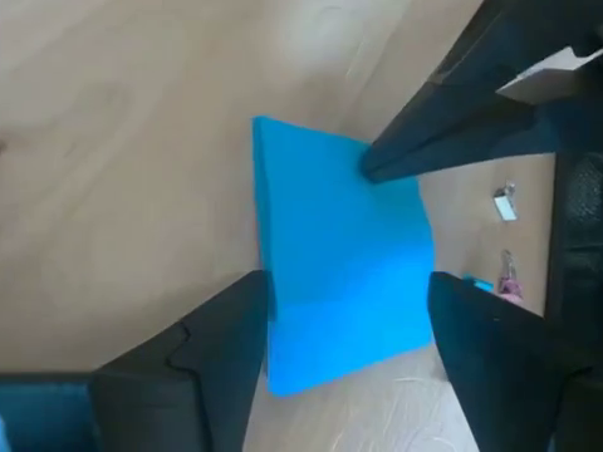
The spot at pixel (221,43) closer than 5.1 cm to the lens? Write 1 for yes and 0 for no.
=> 0
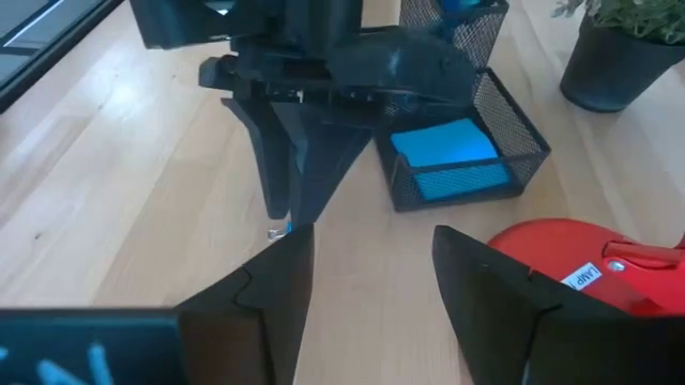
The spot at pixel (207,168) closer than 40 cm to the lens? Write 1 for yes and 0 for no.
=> 1
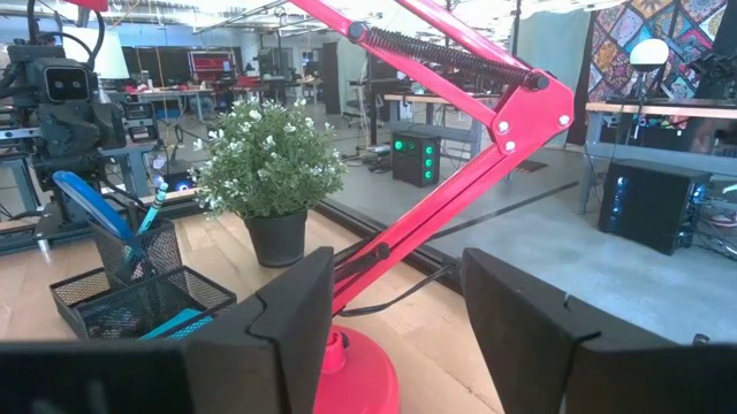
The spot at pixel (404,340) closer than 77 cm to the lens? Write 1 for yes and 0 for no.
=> 1
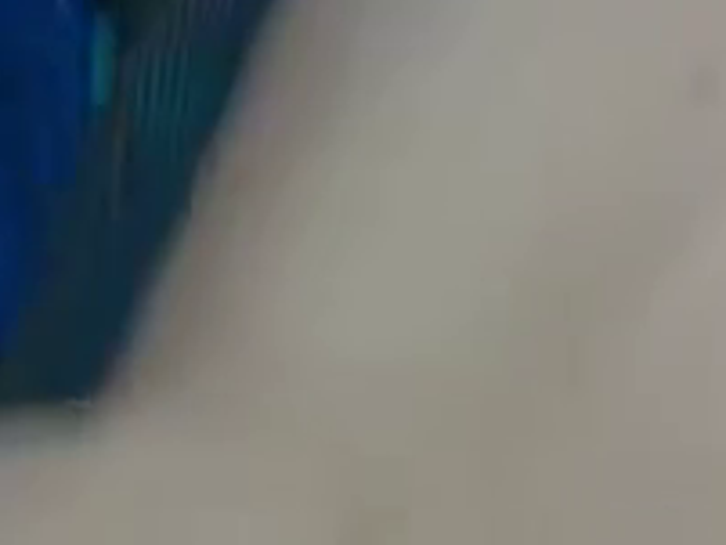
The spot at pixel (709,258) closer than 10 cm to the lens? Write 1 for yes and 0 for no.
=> 0
